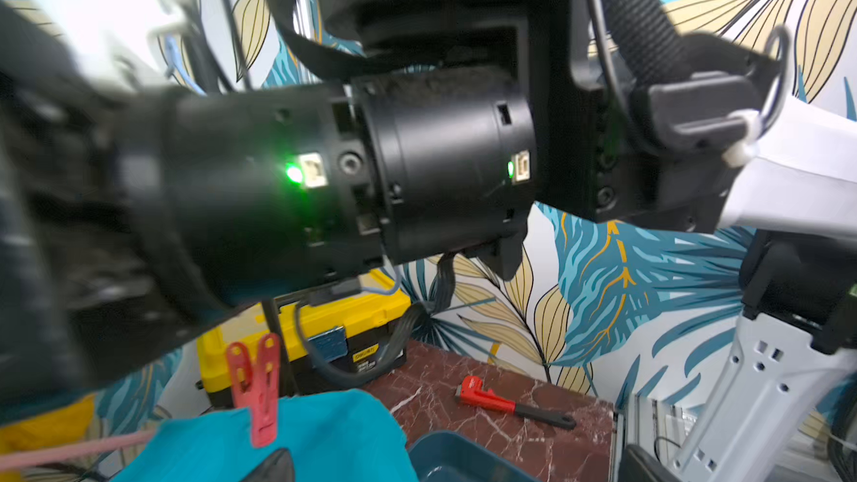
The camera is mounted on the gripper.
Check the distance from my fingertips to the red clothespin. Use cm. No need to be exact.
Answer: 14 cm from the fingertips.
